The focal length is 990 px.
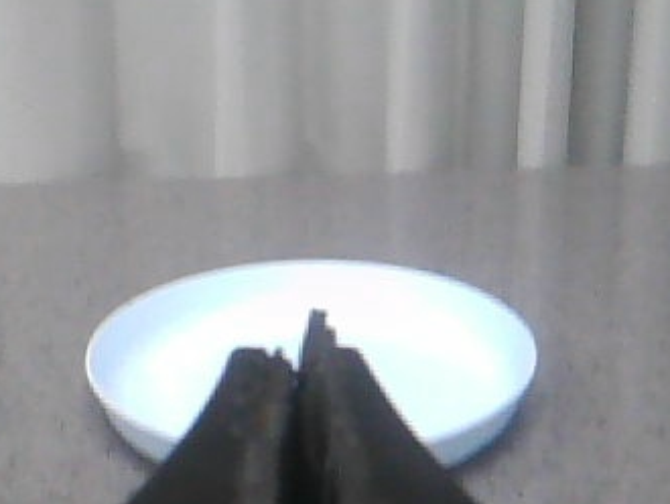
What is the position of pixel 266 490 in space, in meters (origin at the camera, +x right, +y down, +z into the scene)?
(-0.006, 0.019, 0.082)

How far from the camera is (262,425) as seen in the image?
0.095 metres

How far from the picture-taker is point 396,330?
471mm

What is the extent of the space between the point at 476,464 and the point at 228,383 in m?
0.274

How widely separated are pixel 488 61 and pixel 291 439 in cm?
69.5

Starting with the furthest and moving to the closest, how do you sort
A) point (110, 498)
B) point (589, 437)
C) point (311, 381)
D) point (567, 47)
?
point (567, 47) → point (589, 437) → point (110, 498) → point (311, 381)

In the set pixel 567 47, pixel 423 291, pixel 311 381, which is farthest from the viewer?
pixel 567 47

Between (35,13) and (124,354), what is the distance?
1.220 ft

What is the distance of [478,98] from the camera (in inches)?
30.48

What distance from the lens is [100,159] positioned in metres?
0.756

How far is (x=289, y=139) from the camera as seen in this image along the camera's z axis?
2.508ft

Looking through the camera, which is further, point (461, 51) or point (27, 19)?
point (461, 51)

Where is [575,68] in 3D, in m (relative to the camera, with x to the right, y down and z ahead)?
(0.187, -0.143, 0.775)

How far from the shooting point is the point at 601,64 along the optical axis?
77.8 cm

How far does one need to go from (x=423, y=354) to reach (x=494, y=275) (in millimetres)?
122

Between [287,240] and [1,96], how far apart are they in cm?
25.8

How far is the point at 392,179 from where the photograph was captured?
753 millimetres

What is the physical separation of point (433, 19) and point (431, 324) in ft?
1.102

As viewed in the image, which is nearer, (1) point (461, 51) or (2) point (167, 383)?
(2) point (167, 383)

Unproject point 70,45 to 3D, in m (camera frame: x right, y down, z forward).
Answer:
(-0.195, -0.151, 0.718)

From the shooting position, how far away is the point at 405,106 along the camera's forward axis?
74.9 centimetres

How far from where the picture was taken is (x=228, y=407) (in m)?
0.098

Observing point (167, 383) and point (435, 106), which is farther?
point (435, 106)
